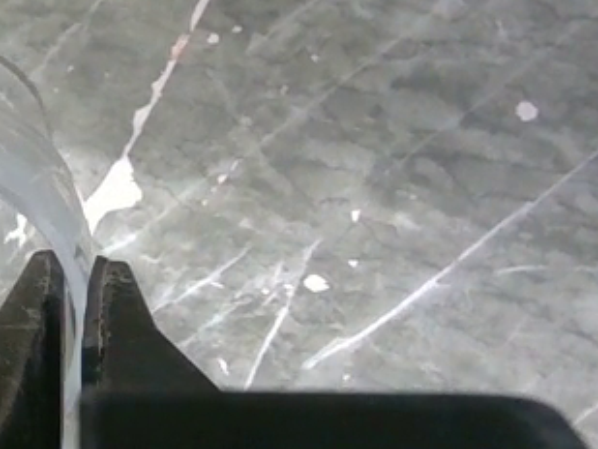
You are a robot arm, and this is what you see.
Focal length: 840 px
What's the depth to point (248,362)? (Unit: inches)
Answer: 12.6 inches
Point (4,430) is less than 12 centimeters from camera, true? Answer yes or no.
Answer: yes
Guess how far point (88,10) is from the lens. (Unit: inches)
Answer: 11.3 inches
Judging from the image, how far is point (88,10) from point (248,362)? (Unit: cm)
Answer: 14.3 centimeters
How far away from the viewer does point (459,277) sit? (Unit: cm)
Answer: 32.2 centimeters
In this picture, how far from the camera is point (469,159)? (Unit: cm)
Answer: 31.3 centimeters
